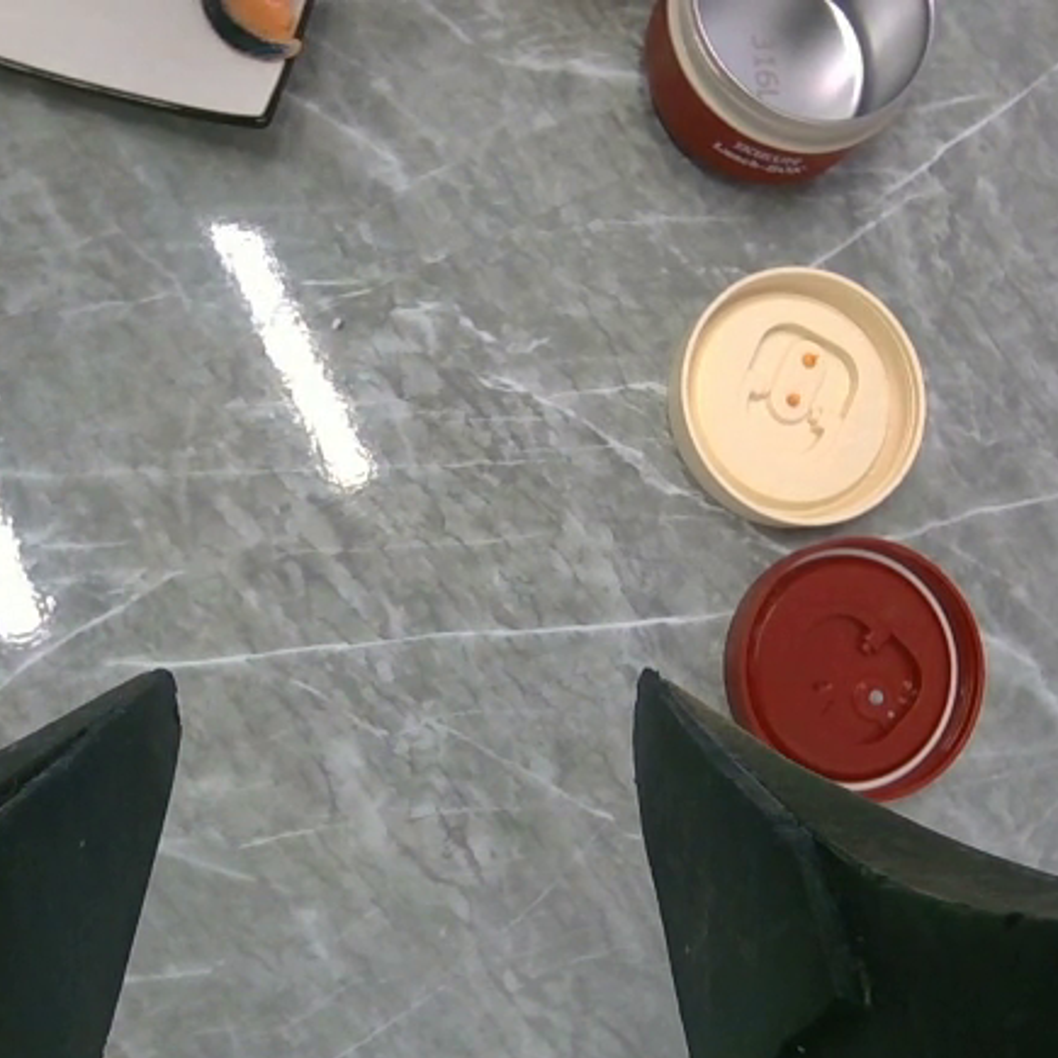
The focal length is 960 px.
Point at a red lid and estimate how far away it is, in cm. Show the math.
Pixel: (857, 645)
Edge pixels: (740, 604), (977, 712)
Apparent size = √((977 - 740)² + (712 - 604)²) = 260 px
Real size ≈ 12.1 cm
Distance from the camera = focal length · real size / apparent size = 960 · 12.1 / 260 = 44.7 cm
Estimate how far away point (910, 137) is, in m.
0.463
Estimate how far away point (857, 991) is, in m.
0.069
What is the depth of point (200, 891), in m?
0.392
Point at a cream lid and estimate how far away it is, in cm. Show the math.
Pixel: (796, 390)
Edge pixels: (797, 268), (797, 524)
Apparent size = 524 - 268 = 256 px
Real size ≈ 11.6 cm
Distance from the camera = focal length · real size / apparent size = 960 · 11.6 / 256 = 43.5 cm
